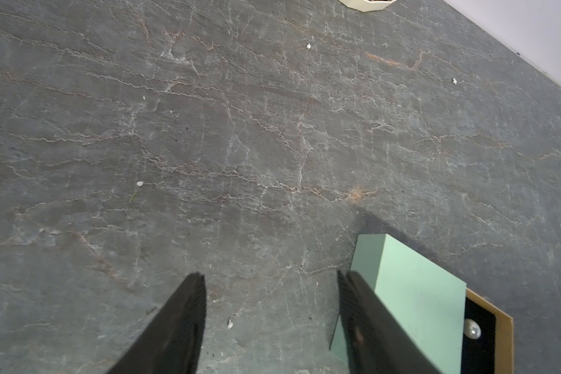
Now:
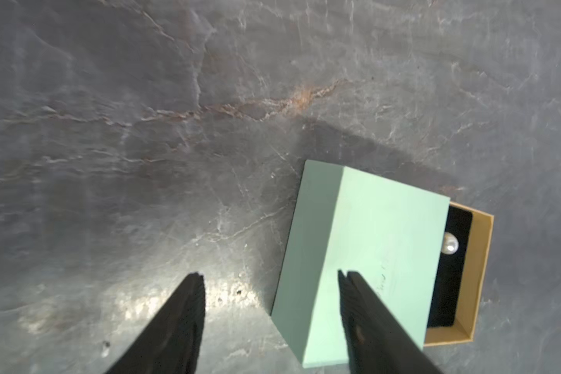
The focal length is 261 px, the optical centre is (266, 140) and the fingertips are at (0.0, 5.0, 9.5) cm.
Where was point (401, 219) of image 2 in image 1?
[427, 285]
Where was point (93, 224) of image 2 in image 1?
[240, 237]
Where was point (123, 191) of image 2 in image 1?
[257, 223]
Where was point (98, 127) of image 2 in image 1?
[253, 185]
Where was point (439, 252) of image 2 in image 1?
[462, 331]
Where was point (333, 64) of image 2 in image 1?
[376, 177]
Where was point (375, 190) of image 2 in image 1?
[407, 255]
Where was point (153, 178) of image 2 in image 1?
[272, 220]
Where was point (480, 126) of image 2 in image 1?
[494, 247]
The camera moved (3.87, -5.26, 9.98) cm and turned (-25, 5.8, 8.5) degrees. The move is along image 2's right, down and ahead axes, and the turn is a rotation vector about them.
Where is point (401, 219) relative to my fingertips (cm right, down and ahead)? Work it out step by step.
Same point in image 1: (427, 285)
Lens distortion: small, but non-square pixels can throw off triangulation
Depth by eye ≈ 14.8 cm
Right of the camera ≈ 7.6 cm
Down from the camera ≈ 4.2 cm
Offset = (right, down, depth) − fingertips = (7.6, 4.2, 14.8) − (0.0, 5.0, 9.5) = (7.6, -0.8, 5.3) cm
If I closed now, would that point be between the fingertips? no
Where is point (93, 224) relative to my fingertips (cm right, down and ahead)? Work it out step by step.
Same point in image 1: (240, 237)
Lens distortion: small
Without the rotation = (240, 237) rotated by (25, -5.8, -8.5) degrees = (221, 124)
Disparity in x = 221 − 93 = 128 px
Pixels from centre = 221 − 266 = -45 px
Depth = (focal length × move right − pixels from centre × move ahead) ÷ disparity = (261 × 3.87 − (-45) × 9.98) ÷ 128 = (1010.07 − (-449.1)) ÷ 128 = 1459.17 ÷ 128 = 11.4 cm
Right of the camera ≈ -7.6 cm
Down from the camera ≈ 3.4 cm
Offset = (right, down, depth) − fingertips = (-7.6, 3.4, 11.4) − (0.0, 5.0, 9.5) = (-7.6, -1.6, 1.9) cm
If I closed now, would that point be between the fingertips? no
